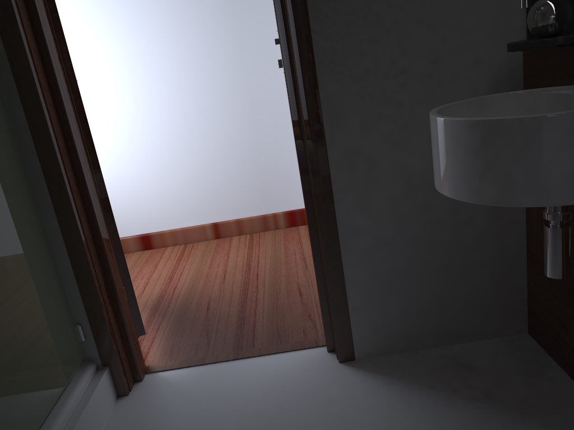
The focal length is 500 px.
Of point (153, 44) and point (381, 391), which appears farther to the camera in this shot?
point (153, 44)

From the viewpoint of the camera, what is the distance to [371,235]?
5.27ft

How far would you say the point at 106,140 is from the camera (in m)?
3.06

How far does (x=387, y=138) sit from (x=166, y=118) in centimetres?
187

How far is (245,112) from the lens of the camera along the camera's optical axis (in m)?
3.04

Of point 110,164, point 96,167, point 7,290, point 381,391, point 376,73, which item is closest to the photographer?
point 7,290

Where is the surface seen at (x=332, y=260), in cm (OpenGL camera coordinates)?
(15, -15, -162)

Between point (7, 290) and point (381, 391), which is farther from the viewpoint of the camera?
point (381, 391)

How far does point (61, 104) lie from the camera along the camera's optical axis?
5.03 ft

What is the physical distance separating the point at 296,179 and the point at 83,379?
1883 millimetres

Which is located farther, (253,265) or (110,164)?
(110,164)

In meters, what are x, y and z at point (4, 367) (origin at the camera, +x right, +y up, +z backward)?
(-0.71, -0.38, -1.24)

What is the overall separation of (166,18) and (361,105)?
1.85 m

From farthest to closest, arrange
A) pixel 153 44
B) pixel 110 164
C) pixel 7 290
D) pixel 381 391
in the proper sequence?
1. pixel 110 164
2. pixel 153 44
3. pixel 381 391
4. pixel 7 290

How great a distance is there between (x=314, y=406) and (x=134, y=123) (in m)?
2.15

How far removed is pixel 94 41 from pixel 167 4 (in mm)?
481

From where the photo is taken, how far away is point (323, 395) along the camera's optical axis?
158cm

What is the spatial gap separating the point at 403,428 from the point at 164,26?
2.48 metres

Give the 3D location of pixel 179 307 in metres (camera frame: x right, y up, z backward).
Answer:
(-0.51, -0.44, -2.35)

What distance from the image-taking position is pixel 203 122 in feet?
10.00

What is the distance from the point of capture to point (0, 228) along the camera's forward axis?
1.32 meters

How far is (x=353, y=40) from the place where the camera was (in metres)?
1.43

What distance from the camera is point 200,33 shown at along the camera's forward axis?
2900 mm
